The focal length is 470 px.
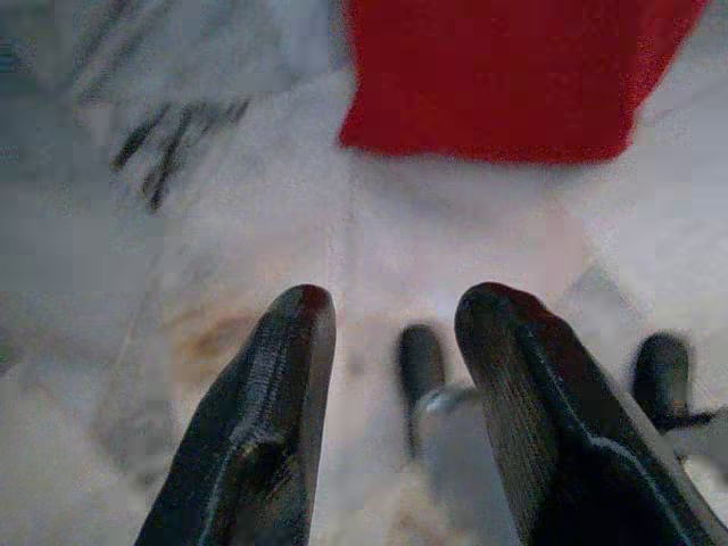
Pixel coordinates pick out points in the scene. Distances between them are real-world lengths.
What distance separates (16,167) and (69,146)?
0.118m

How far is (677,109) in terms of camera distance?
0.636 metres

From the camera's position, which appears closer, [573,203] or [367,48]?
[367,48]

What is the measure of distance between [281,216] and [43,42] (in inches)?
21.94

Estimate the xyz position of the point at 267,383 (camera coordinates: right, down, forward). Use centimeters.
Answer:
(-1.4, 1.6, 6.4)

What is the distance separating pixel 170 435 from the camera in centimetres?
65.1

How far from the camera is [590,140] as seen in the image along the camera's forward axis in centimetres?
55.1

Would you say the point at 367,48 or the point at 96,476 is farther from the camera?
the point at 96,476

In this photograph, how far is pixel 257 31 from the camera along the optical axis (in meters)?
0.658

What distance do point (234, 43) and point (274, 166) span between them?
19.1cm

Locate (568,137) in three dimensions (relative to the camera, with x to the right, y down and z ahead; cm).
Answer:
(24.1, -15.9, 54.8)

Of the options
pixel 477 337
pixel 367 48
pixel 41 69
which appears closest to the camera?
pixel 477 337

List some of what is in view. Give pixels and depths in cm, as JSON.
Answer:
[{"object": "pillow", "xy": [511, 74], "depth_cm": 47.5}]

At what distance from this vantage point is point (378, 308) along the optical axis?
0.636 meters

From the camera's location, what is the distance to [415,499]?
0.627 metres

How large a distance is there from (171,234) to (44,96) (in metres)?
0.373

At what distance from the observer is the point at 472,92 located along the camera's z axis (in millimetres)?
504

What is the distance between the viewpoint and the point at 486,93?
19.73 inches
